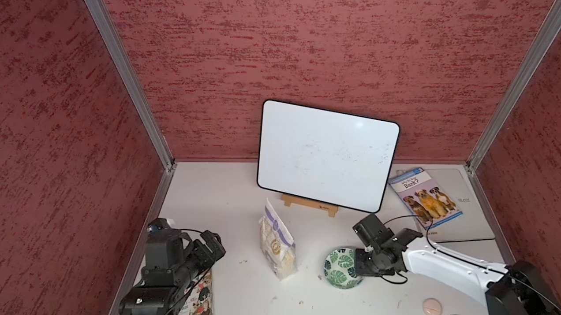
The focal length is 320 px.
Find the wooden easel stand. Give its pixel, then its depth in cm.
(331, 209), 104.2 cm
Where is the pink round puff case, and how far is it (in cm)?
(433, 307), 87.1 cm
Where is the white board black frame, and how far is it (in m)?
(345, 160), 0.983 m
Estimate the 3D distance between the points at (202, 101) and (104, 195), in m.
0.417
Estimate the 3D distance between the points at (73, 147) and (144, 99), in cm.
33.8
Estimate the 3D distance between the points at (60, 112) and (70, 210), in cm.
22.8
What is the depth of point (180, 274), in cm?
58.8
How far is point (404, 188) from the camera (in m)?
1.123
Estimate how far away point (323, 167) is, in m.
0.996
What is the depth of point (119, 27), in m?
0.888
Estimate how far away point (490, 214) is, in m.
1.144
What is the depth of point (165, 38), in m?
0.904
